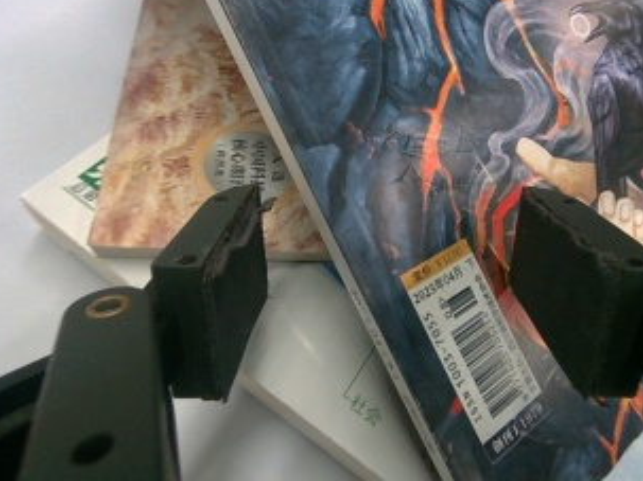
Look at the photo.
Q: To slide the white book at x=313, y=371 until it touches the magazine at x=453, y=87, which way, right or left, must the white book be pushed as seen in the image?
[A] left [B] right
A: B
Q: To reach the magazine from the image centre, should the gripper move away from or towards the image's right edge?
[A] towards [B] away from
A: A
